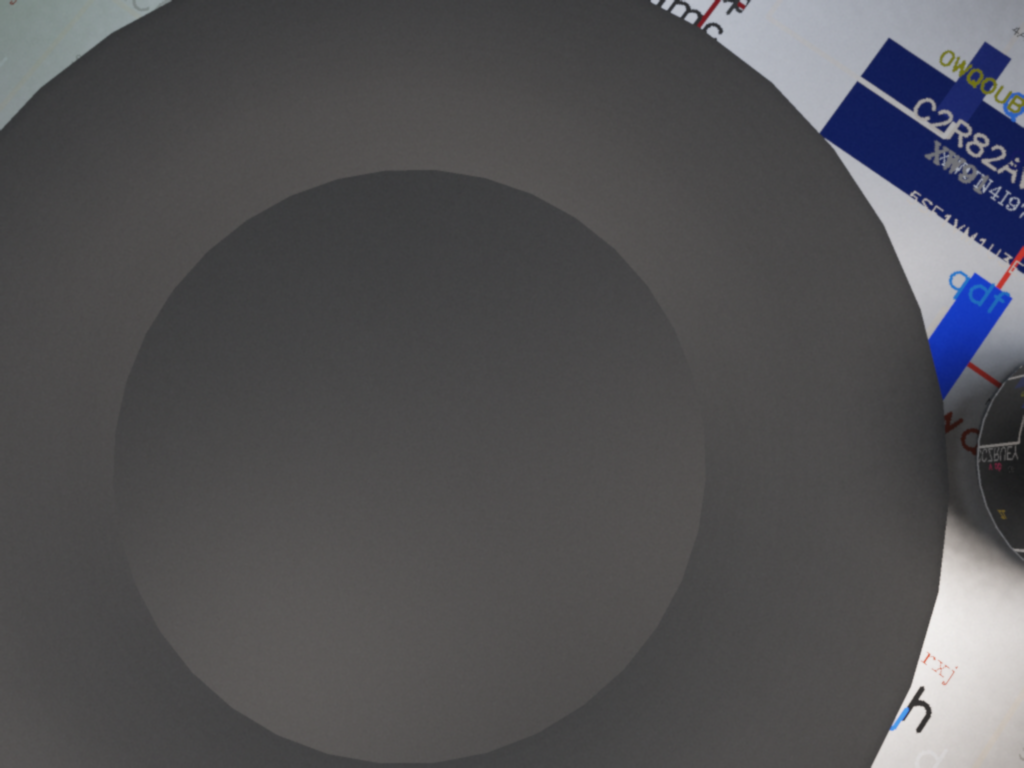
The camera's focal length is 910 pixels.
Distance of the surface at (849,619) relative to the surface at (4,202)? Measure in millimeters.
Approximately 237 mm.

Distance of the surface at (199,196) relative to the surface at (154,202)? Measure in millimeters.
Approximately 12 mm.

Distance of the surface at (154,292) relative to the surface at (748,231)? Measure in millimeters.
Approximately 157 mm.

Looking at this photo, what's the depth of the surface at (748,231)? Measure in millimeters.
Somewhere near 237 mm.

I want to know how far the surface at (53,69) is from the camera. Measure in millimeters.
Approximately 256 mm.

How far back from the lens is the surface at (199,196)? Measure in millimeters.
Approximately 243 mm.

